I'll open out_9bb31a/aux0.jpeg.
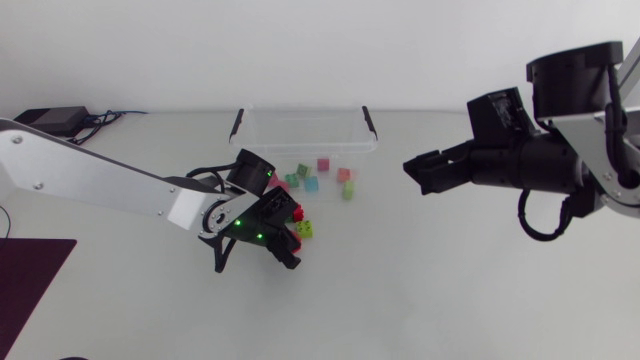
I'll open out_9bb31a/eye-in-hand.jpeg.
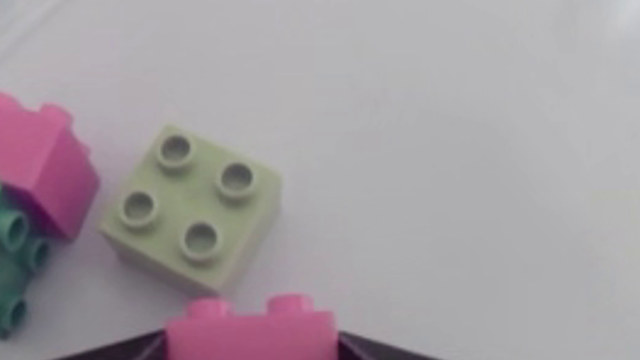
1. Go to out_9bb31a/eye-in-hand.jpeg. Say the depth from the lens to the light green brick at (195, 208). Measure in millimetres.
123mm.
